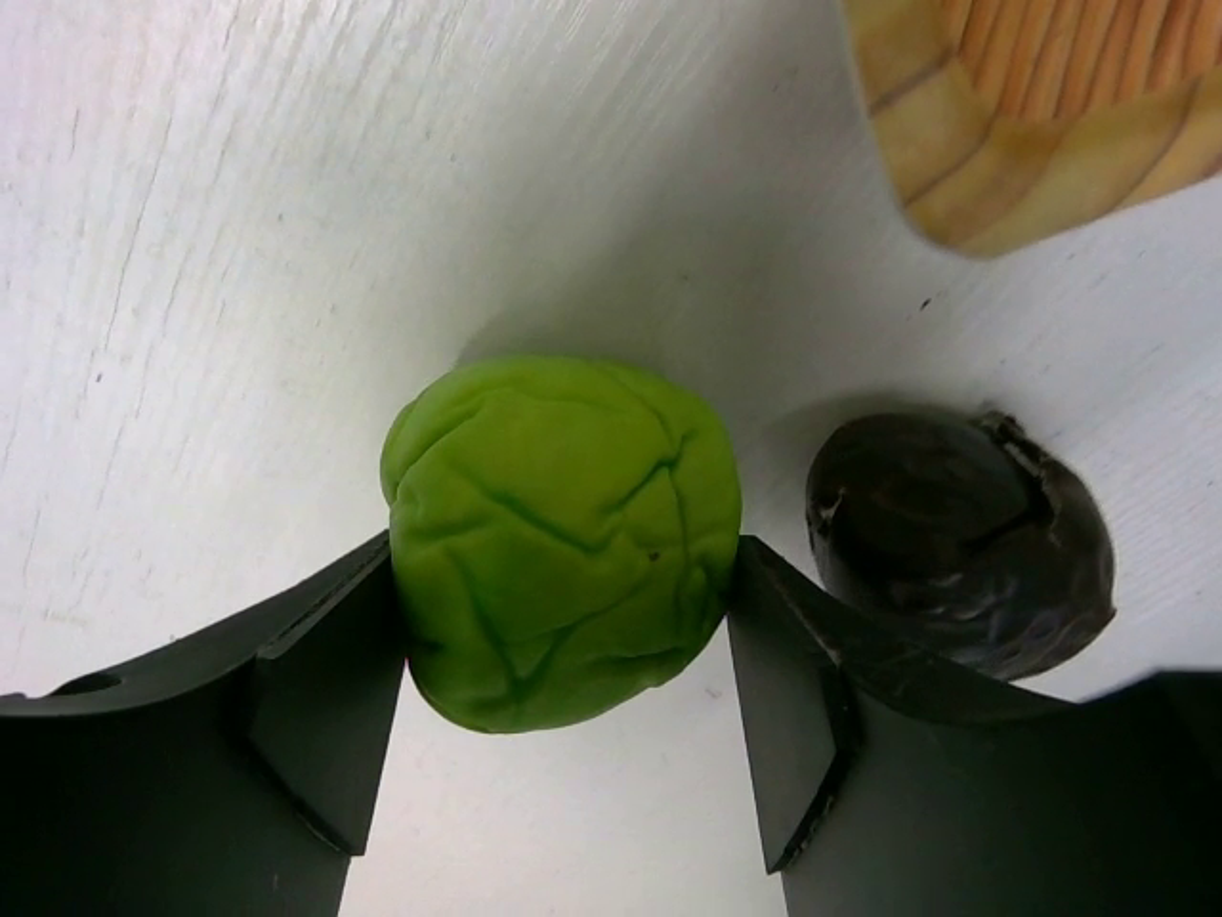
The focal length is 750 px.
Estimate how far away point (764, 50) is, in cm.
12.1
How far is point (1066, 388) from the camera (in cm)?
16.2
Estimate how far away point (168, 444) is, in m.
0.172
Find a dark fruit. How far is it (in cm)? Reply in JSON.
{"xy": [951, 530], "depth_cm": 13.6}
